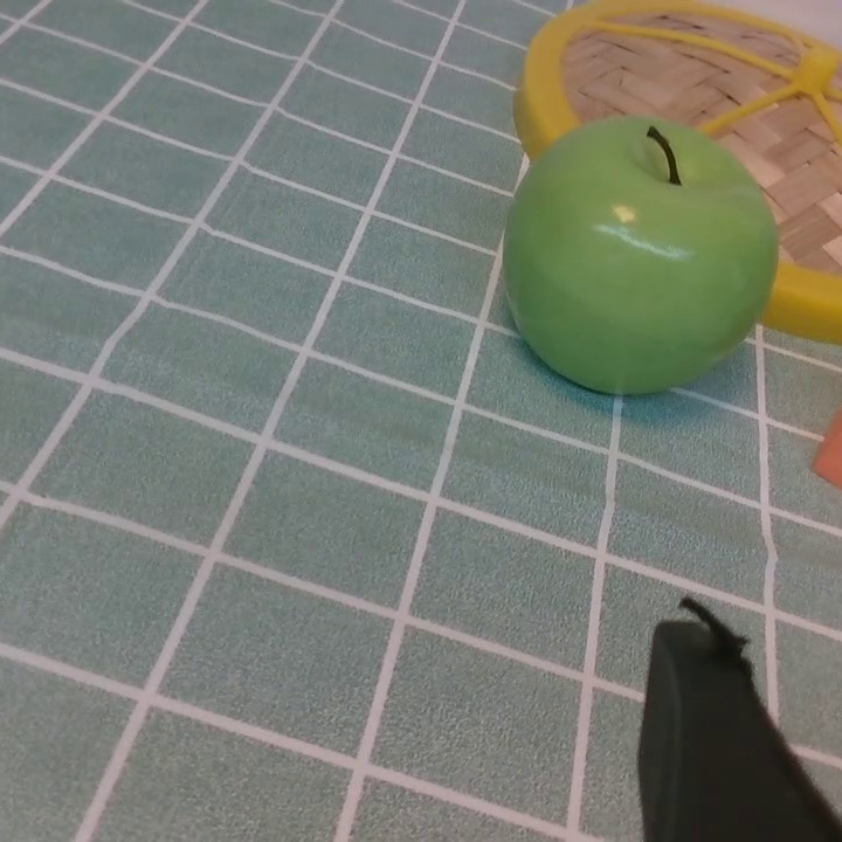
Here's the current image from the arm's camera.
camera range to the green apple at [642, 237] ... 28.4 cm
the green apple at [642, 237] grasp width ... 7.7 cm
